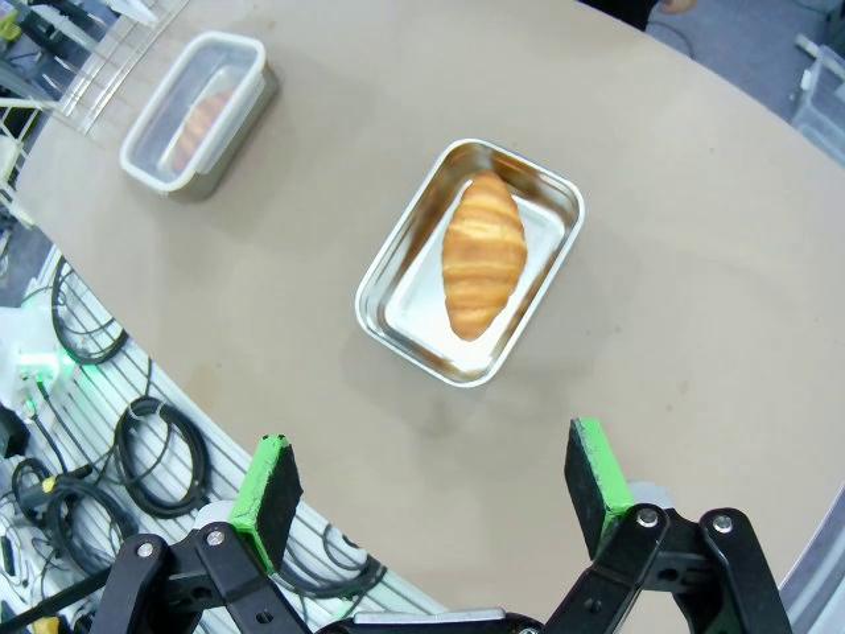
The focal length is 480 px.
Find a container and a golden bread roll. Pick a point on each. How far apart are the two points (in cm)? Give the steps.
Container: pixel (189, 131), depth: about 46.2 cm
Golden bread roll: pixel (485, 251), depth: about 37.1 cm
Difference across the image: about 34.9 cm
Depth difference = 46.2 - 37.1 = 9.1 cm
Straight-line distance = sqrt(difference across the image^2 + depth difference^2) = sqrt(34.9^2 + 9.1^2) = 36.1 cm
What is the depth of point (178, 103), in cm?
47.6
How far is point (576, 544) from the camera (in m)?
0.380
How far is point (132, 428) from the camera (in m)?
0.632
